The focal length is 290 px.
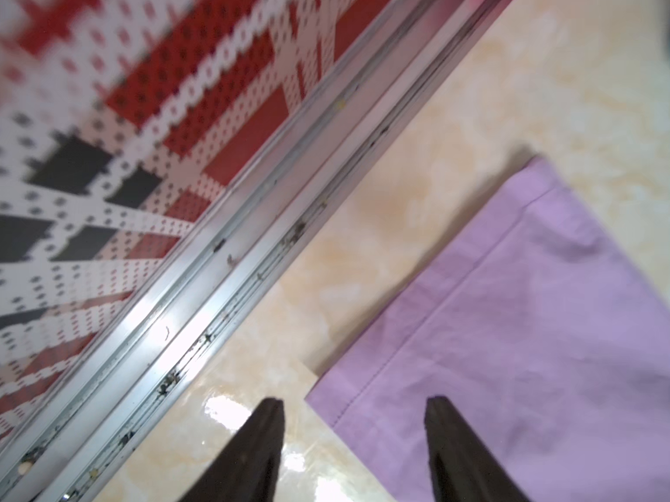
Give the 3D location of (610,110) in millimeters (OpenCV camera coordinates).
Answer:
(175, -84, 176)

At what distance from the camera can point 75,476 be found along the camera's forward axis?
181 mm

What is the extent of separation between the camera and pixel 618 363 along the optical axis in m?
0.170

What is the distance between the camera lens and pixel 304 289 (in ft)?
0.547

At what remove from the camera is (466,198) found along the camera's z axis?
171 millimetres

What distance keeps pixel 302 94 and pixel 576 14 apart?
181 millimetres

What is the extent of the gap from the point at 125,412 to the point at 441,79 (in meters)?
0.271

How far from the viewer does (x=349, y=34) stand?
200 mm

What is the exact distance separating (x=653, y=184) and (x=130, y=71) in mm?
282

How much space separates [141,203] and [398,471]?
192 mm

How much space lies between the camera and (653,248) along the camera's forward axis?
0.176 meters

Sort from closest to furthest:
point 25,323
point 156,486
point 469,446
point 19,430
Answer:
1. point 469,446
2. point 25,323
3. point 156,486
4. point 19,430

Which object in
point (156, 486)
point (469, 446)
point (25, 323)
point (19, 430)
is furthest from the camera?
point (19, 430)

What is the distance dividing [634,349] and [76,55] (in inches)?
11.40

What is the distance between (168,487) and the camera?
0.163 meters

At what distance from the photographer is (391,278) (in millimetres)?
168

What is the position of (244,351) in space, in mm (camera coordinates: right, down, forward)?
(-49, 52, 165)

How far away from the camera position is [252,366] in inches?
6.50

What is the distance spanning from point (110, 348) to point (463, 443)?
0.773ft

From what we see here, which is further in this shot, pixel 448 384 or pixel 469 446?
pixel 448 384

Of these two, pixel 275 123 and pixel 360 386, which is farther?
pixel 275 123

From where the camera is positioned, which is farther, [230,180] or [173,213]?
[230,180]

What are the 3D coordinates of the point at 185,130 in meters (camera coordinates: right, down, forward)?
(-0.067, -0.051, 0.136)
